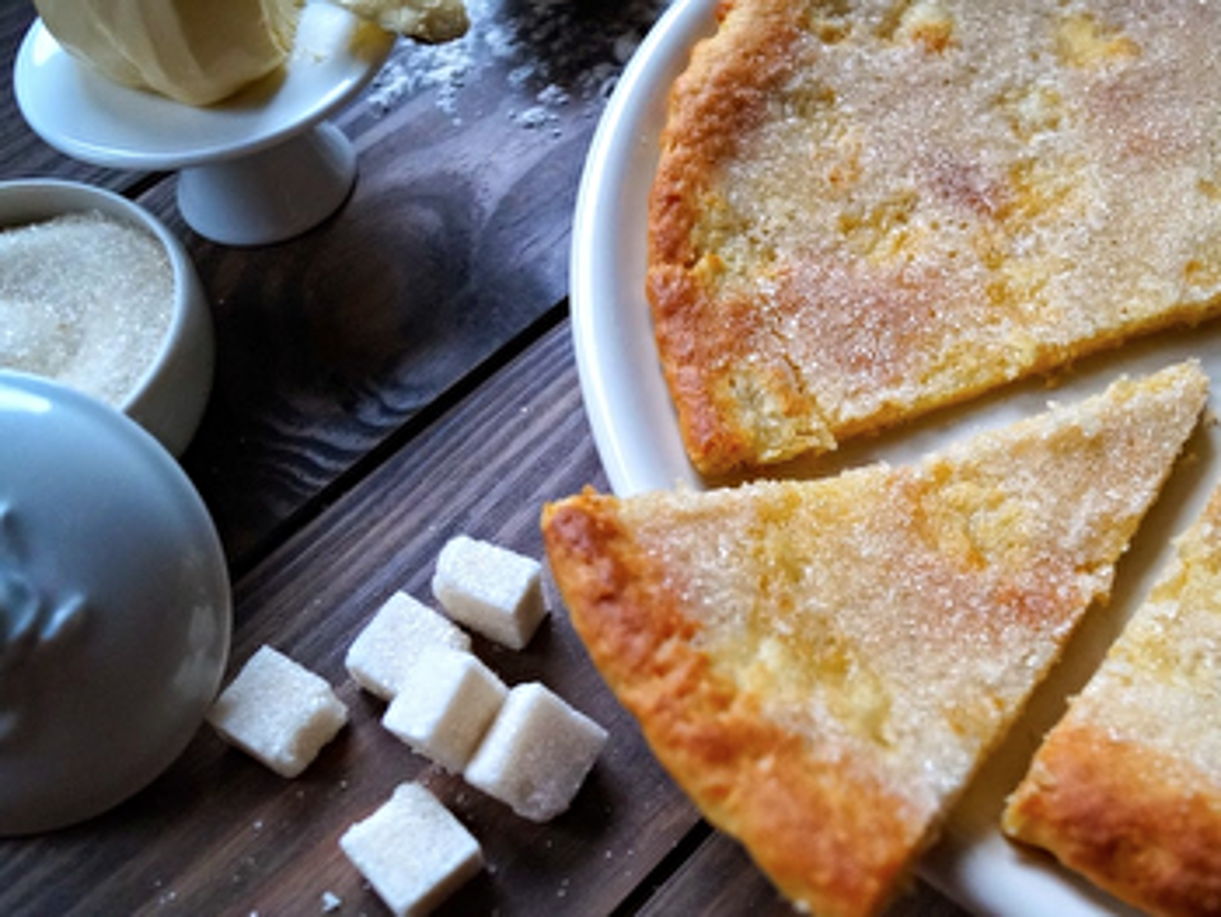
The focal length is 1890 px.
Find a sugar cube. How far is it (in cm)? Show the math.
Location: (535, 754)
Endpoints: (500, 800), (566, 702)
Size in the image = √((566 − 500)² + (800 − 702)²) = 118 px
Actual size ≈ 1.9 cm
Depth = focal length × actual size / size in the image = 1890 × 1.9 / 118 = 30.4 cm
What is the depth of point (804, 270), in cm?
32.7
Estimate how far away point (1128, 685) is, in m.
0.29
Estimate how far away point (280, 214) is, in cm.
37.9
